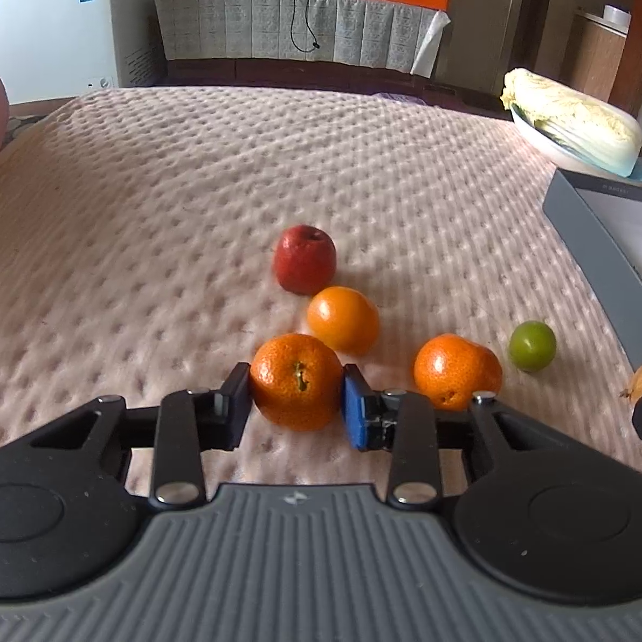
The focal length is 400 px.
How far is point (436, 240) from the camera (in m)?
0.259
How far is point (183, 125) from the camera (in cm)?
37.1
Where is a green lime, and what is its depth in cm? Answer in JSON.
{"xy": [531, 346], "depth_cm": 17.3}
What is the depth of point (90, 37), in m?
1.275
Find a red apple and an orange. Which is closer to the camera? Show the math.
Red apple: at (305, 259), depth ≈ 20.3 cm
Orange: at (297, 381), depth ≈ 13.3 cm
Comparison: 13.3 < 20.3
Answer: orange
